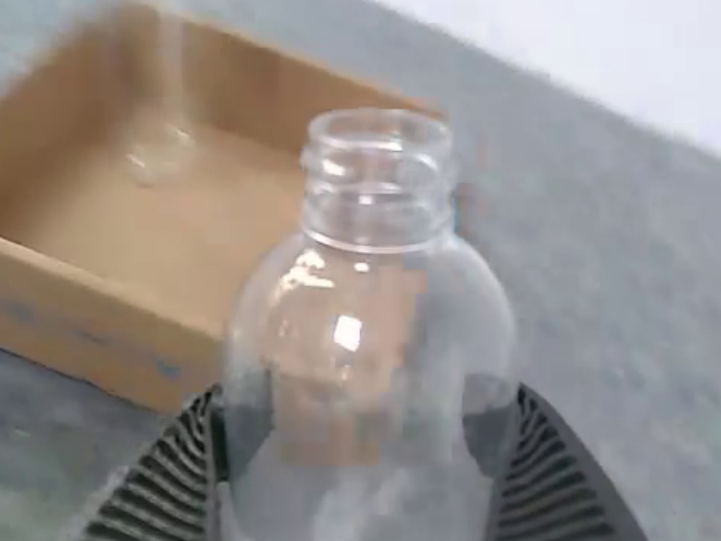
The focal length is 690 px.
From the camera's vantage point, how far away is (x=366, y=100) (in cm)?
31.8

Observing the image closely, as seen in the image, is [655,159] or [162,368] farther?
[655,159]

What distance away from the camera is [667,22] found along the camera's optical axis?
416mm

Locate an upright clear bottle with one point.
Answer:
(366, 368)

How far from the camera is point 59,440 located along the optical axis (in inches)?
9.02

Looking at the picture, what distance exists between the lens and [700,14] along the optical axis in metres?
0.41

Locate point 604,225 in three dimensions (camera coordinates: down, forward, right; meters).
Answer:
(-0.025, 0.372, 0.133)

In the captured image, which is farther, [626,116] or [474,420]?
[626,116]

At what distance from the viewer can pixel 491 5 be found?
451 millimetres

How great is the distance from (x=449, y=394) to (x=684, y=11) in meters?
0.40

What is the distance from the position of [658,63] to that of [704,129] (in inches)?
2.22

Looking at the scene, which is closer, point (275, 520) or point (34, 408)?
point (275, 520)

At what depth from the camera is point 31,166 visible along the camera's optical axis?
289 mm

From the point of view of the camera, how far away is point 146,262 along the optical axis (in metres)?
0.28

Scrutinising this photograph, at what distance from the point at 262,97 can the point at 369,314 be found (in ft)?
0.82

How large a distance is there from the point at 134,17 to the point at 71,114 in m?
0.05

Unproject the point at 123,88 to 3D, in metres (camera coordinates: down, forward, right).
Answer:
(-0.087, 0.333, -0.112)

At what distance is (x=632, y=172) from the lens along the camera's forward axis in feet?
1.35
